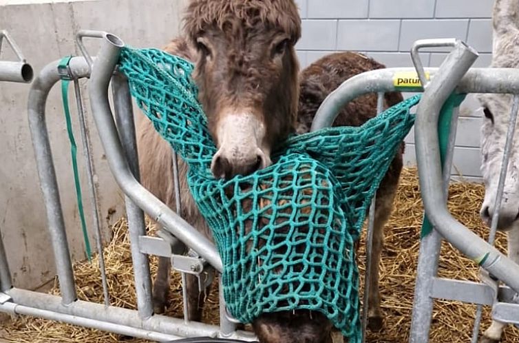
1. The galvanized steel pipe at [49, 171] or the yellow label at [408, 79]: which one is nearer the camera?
The yellow label, it seems.
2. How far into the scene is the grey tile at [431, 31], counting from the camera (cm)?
Somewhere near 393.6 centimetres.
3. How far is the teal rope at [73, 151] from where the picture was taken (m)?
Approximately 2.007 metres.
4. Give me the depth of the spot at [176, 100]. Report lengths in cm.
The spot at [176, 100] sits about 184.8 centimetres away.
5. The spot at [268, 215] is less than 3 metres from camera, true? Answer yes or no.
Yes.
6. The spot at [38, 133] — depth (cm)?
Approximately 203.0 centimetres.
